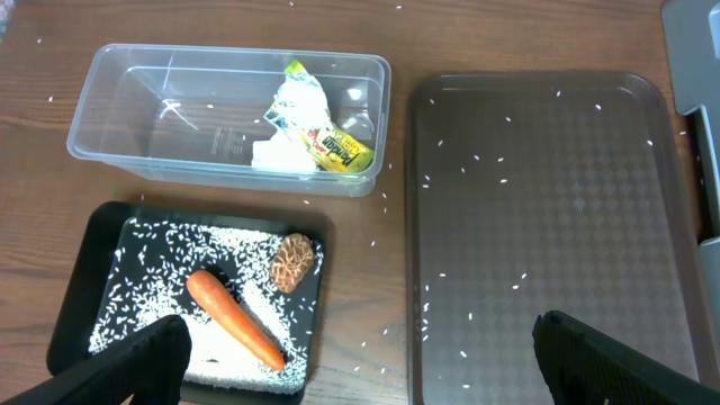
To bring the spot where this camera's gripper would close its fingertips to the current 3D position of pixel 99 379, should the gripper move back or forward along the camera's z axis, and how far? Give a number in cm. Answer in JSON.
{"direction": "back", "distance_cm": 3.2}

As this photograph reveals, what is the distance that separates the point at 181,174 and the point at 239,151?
73mm

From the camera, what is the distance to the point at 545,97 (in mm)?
439

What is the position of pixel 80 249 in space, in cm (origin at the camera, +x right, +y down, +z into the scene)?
(-31.2, 5.1, 39.8)

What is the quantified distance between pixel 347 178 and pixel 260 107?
19.7 cm

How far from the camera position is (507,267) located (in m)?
0.392

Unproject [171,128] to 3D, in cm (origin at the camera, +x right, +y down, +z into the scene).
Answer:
(-24.4, -9.4, 46.3)

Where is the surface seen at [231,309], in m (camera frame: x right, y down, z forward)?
(-0.138, 0.112, 0.380)

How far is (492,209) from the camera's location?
16.09 inches

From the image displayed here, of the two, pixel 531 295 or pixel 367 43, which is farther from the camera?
pixel 367 43

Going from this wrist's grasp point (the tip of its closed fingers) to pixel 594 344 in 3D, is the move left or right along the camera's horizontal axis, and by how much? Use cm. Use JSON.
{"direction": "right", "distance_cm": 4.8}

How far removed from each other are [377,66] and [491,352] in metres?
0.311

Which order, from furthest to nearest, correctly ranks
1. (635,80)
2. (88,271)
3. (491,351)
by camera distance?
(635,80)
(88,271)
(491,351)

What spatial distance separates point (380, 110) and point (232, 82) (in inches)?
7.64

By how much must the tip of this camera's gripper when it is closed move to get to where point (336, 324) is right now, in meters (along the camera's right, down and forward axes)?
(-0.027, 0.097, 0.296)

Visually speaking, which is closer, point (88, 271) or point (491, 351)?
point (491, 351)

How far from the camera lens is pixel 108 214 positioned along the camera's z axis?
422 millimetres

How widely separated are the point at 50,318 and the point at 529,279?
53.7cm

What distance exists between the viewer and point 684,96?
0.418 meters

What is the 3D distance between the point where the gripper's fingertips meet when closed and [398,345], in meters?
0.312

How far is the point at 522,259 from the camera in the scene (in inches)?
15.48

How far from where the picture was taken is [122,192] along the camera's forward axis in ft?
1.467

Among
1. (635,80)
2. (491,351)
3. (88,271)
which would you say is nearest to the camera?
(491,351)

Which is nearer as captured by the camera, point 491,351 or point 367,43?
point 491,351

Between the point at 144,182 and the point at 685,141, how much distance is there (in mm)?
643

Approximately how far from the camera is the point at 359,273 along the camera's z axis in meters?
0.404

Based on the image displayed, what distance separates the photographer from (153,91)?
1.484 feet
